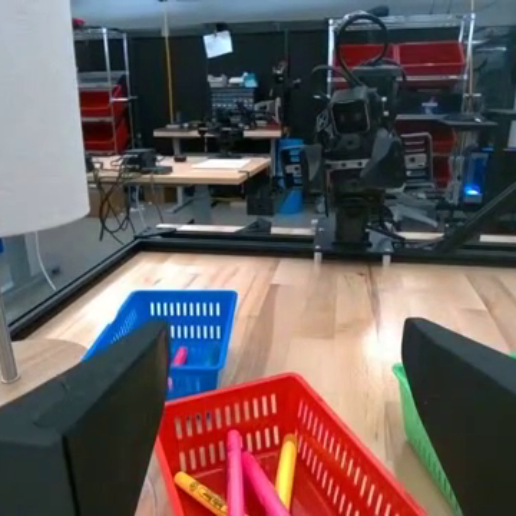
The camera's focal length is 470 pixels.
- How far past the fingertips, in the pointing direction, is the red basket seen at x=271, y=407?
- 18.5 cm
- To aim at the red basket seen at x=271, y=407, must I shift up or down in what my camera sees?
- down
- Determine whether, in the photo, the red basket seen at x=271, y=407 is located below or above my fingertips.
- below
